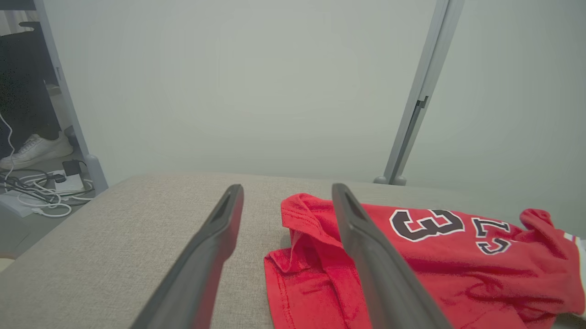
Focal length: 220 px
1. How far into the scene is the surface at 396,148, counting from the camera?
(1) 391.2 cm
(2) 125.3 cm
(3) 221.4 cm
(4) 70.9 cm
4
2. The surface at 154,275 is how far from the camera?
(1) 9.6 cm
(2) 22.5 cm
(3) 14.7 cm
2
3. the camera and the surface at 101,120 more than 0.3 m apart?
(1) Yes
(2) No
1
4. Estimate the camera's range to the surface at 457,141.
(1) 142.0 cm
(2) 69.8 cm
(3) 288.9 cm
2
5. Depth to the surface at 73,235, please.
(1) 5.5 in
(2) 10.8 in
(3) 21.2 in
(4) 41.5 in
2
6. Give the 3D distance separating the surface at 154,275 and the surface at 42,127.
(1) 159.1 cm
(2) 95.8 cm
1
